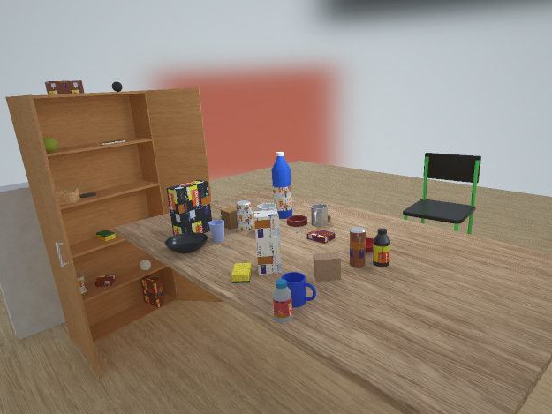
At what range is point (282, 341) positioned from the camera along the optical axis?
2.276 metres

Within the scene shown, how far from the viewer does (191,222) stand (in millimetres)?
1680

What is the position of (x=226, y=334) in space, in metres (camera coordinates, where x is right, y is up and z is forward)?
(-0.301, -0.779, 2.378)

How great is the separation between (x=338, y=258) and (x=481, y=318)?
43.0cm

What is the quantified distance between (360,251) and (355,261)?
0.139 ft

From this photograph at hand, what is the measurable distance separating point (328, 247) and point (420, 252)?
33.8 centimetres

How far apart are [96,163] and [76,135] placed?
196 millimetres

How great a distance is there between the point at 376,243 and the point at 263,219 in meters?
0.390

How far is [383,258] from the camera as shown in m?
1.314

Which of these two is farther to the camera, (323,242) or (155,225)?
(155,225)

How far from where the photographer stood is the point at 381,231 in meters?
1.302

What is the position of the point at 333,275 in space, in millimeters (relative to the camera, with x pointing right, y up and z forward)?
(185, -222, 1248)

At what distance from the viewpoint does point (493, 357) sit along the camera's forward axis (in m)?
0.856

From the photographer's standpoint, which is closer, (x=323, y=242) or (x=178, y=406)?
(x=323, y=242)

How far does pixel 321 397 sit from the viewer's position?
1.835 metres

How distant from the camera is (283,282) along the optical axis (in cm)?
102.6

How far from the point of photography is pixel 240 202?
1742 mm

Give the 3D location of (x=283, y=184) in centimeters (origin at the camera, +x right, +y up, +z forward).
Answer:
(3.4, 10.1, 182.5)

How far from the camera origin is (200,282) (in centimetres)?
131.3

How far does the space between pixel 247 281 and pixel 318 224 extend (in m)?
0.567
